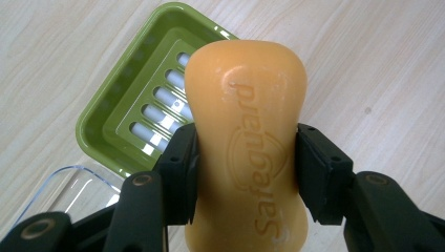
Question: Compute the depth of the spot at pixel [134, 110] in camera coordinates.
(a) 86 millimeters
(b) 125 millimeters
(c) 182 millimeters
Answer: c

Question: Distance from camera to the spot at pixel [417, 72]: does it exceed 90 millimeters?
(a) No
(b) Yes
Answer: b

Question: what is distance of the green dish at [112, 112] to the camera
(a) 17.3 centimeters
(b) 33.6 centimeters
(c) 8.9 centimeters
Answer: a

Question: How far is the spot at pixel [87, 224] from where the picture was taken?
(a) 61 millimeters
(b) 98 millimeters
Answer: a

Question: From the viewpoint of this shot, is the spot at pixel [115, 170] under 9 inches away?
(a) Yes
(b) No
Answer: a

